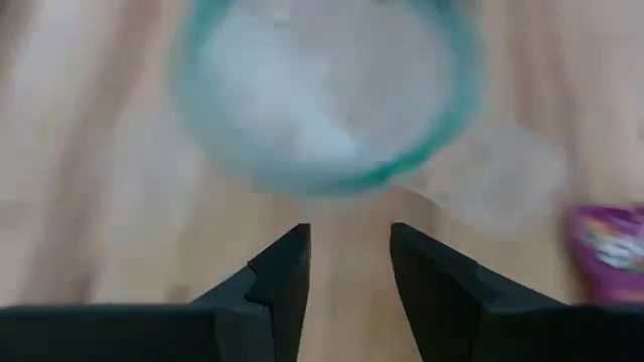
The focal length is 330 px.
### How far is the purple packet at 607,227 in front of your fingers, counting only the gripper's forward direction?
That'd be 3 in.

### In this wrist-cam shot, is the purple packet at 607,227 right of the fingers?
yep

